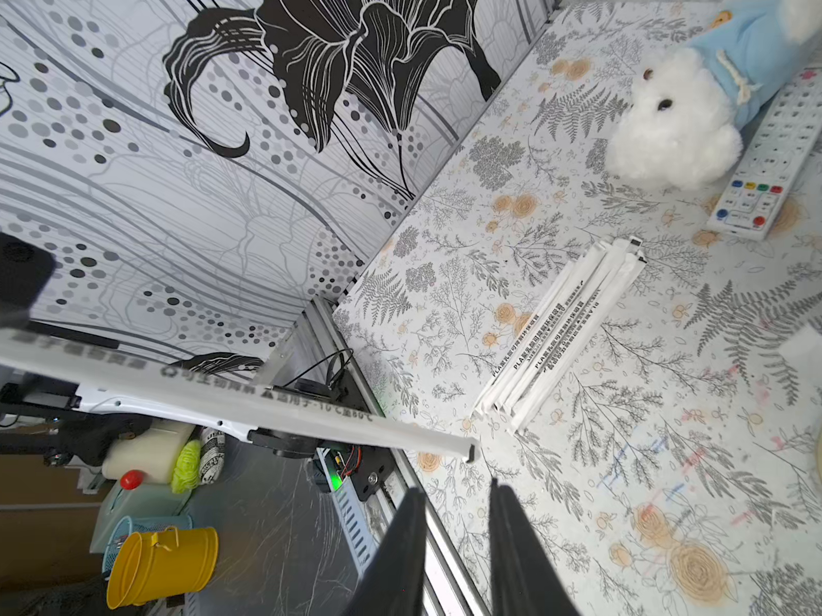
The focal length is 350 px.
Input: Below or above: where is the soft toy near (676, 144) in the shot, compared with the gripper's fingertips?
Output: above
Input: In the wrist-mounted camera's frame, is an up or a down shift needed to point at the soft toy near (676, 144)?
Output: up
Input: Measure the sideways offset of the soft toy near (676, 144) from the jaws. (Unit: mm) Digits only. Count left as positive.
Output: -209
